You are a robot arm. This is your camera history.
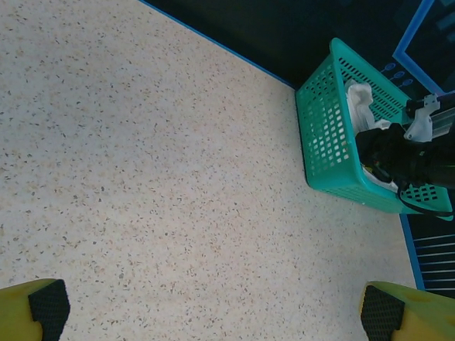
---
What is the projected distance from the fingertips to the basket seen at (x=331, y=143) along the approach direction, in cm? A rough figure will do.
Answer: I'd say 36 cm.
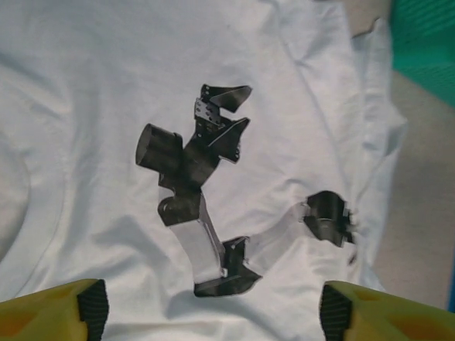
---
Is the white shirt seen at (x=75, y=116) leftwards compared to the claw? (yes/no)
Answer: yes
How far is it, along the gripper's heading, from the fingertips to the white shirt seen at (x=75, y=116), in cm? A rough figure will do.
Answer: Something like 15 cm.
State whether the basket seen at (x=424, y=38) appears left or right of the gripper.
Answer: Right.
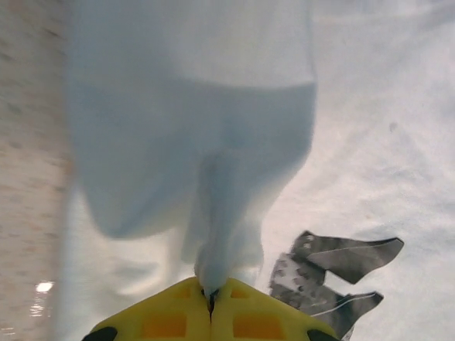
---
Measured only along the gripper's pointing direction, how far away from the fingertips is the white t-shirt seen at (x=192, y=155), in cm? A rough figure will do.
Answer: 6 cm forward.
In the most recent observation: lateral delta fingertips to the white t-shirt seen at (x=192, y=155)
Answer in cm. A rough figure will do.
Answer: 1 cm left or so.
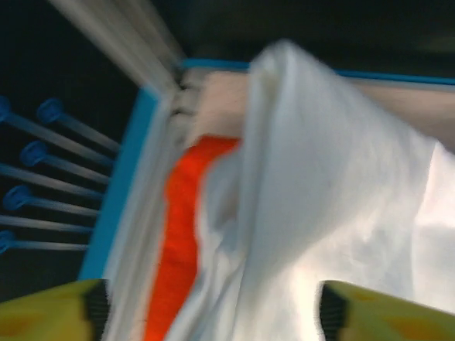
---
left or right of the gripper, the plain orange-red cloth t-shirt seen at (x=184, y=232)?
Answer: Should be left.
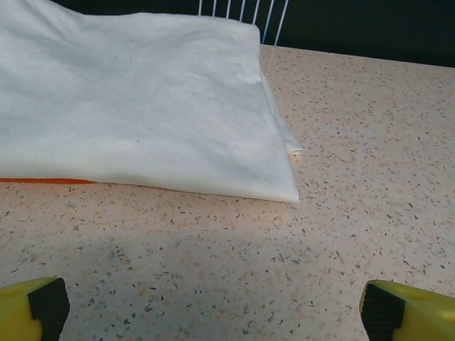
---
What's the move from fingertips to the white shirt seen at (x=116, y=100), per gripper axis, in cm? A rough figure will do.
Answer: To get to the white shirt seen at (x=116, y=100): 7 cm left, 3 cm up and 15 cm forward.
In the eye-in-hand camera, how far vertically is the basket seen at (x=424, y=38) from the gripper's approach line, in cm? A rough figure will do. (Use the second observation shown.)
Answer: Nudge it 7 cm up.
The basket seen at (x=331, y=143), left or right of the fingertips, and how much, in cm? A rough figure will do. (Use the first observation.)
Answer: 18 cm right or so.
